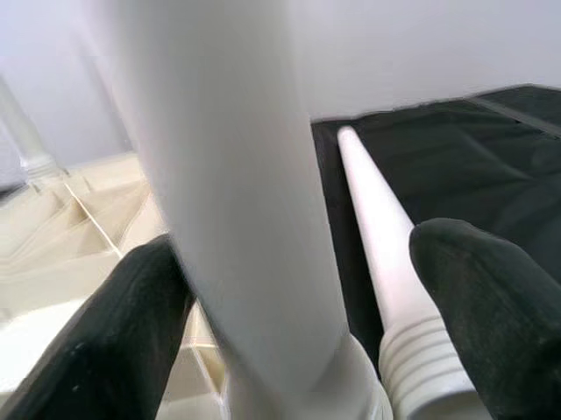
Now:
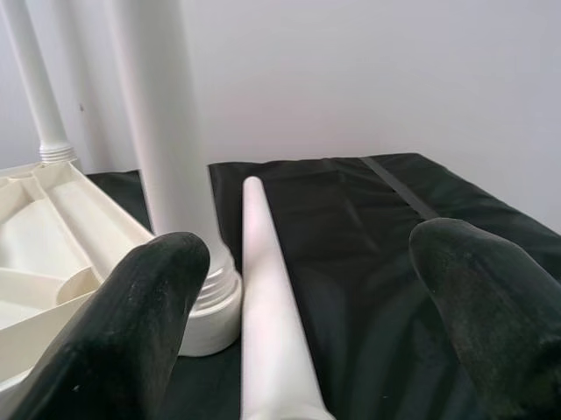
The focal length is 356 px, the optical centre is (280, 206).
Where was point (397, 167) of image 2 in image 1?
[512, 100]
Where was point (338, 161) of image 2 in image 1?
[439, 104]
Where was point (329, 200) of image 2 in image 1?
[446, 139]
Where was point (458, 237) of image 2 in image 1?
on the gripper
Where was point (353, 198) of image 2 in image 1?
[472, 134]
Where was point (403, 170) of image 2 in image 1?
[519, 101]
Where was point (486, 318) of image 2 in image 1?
on the gripper
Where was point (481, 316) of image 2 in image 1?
on the gripper
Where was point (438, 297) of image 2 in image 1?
on the gripper
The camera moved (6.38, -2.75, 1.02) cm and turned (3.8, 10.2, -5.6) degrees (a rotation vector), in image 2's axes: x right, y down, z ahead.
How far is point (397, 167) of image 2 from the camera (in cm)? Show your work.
Same point in image 1: (512, 100)
Lens distortion: small
Without the rotation = (512, 100) rotated by (-3.8, -10.2, 5.6) degrees = (435, 151)
Parallax in x = 435 - 397 = 38 px
Pixels from centre = 435 - 280 = 155 px
Depth = (focal length * move right - pixels from centre * move ahead) / parallax = (356 * 6.38 - 155 * 1.02) / 38 = (2271.28 - 158.1) / 38 = 2113.18 / 38 = 55.6 cm
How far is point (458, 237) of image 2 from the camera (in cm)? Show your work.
Same point in image 1: it moves with the camera, so can't triangulate
Estimated depth ≈ 8.1 cm
